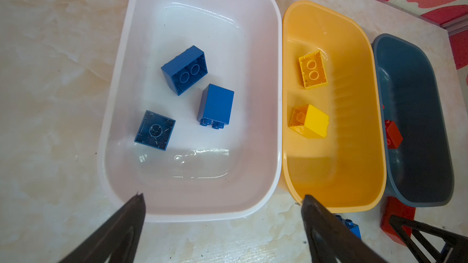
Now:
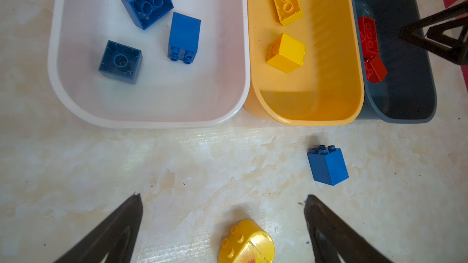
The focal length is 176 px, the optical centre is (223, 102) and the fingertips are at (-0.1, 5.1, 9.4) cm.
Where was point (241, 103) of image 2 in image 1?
[272, 192]
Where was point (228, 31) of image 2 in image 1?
[258, 100]
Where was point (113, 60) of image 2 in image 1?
[149, 130]
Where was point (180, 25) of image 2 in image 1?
[215, 97]
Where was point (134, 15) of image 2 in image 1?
[171, 83]
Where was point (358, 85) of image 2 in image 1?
[381, 168]
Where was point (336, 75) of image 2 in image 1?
[357, 147]
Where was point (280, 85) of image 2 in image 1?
[301, 151]
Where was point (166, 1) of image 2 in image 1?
[202, 69]
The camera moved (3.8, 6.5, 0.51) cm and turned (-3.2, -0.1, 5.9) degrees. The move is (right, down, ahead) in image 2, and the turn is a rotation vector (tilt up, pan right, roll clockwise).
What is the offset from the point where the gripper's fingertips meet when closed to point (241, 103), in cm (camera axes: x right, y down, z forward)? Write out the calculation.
Match in image 1: (272, 192)
Lens distortion: small, but non-square pixels can throw off triangulation
Depth ≈ 16.9 cm
Right of the camera = (x − centre x) × depth ÷ focal length = (241 − 223) × 16.9 ÷ 176 = 1.7 cm
Down from the camera = (y − centre y) × depth ÷ focal length = (103 − 102) × 16.9 ÷ 176 = 0.1 cm
From the fingertips = (right, down, depth) − fingertips = (1.7, 0.1, 16.9) − (-0.1, 5.1, 9.4) = (1.8, -5.0, 7.5) cm
Between the fingers? no
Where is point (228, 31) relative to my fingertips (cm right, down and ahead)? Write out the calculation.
Match in image 1: (258, 100)
Lens distortion: small, but non-square pixels can throw off triangulation
Depth ≈ 22.2 cm
Right of the camera ≈ 0.7 cm
Down from the camera ≈ -8.4 cm
From the fingertips = (right, down, depth) − fingertips = (0.7, -8.4, 22.2) − (-0.1, 5.1, 9.4) = (0.8, -13.5, 12.8) cm
Between the fingers? no
